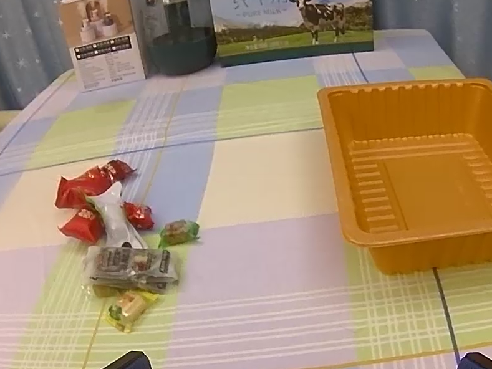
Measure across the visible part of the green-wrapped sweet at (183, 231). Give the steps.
Physical span ≈ 3.6 cm
Opposite edges: (160, 236), (199, 228)
Apparent span = √((199 - 160)² + (236 - 228)²) = 40 px
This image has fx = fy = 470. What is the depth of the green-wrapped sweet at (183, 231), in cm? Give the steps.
Depth = focal length · physical span / apparent span = 470 · 3.6 / 40 = 42.3 cm
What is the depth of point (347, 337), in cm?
31.9
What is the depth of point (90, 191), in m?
0.450
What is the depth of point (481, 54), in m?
0.806
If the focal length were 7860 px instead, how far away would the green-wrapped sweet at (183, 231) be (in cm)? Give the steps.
Depth = focal length · physical span / apparent span = 7860 · 3.6 / 40 = 707.4 cm
